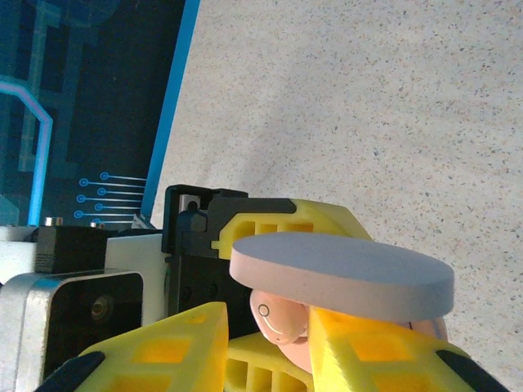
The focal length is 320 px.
If the picture stays fixed, which way must the frame move to put the lid in the centre, right or left?
Right.

Suppose a fan blew on the lid from the side that faces away from the centre of the picture. Which way would it get pushed, right or left?
Left.

